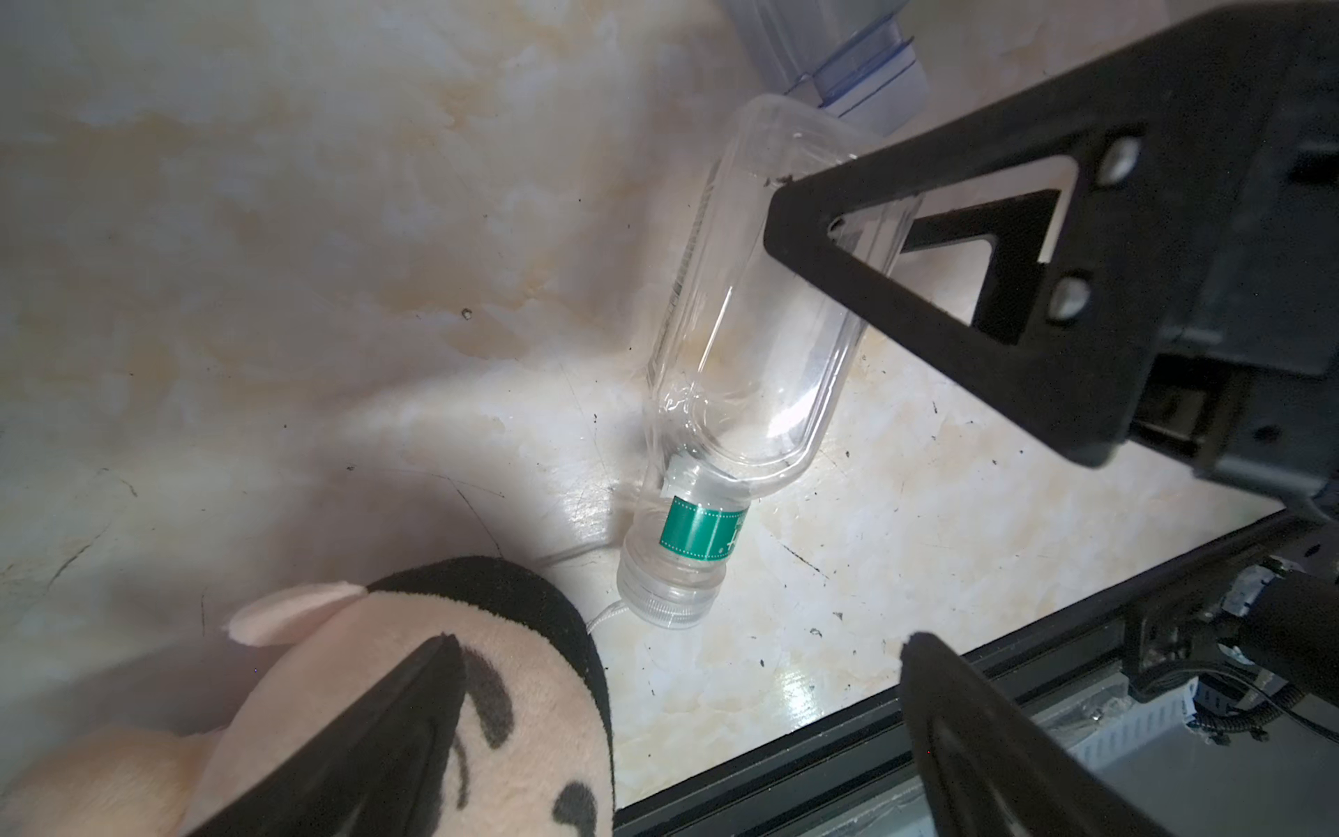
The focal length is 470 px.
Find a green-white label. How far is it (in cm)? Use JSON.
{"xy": [699, 533], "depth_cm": 15.1}
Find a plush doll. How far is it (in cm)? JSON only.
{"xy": [527, 774], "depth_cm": 12.2}
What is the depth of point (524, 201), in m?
0.164
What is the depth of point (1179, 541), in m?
0.299
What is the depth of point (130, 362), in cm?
14.5
